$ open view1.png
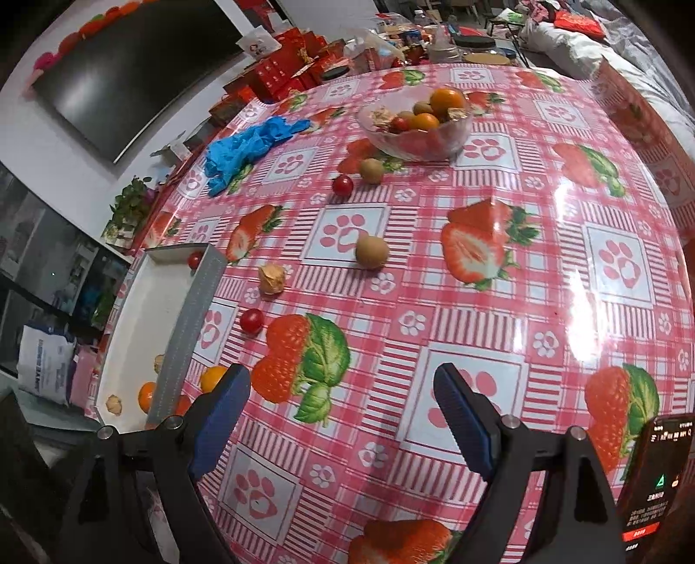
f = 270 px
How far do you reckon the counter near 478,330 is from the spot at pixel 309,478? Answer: 6.1 inches
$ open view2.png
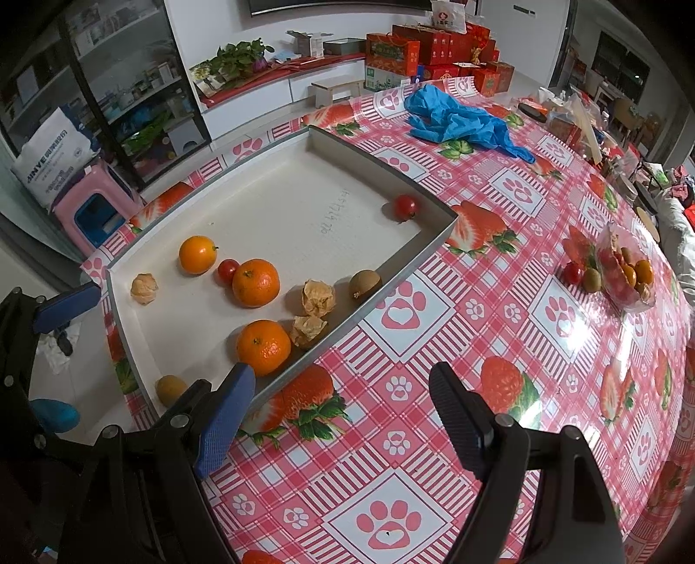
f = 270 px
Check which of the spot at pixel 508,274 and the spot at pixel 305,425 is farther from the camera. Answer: The spot at pixel 508,274
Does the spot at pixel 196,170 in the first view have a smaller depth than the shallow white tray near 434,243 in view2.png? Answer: No
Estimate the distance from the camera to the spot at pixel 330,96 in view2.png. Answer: 49.7 inches
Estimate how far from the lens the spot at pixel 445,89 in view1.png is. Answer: 8.0 inches
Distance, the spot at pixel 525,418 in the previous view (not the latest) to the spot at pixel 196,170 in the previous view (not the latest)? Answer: 23.8 inches
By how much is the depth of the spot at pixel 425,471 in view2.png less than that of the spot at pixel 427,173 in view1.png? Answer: 3.1 inches
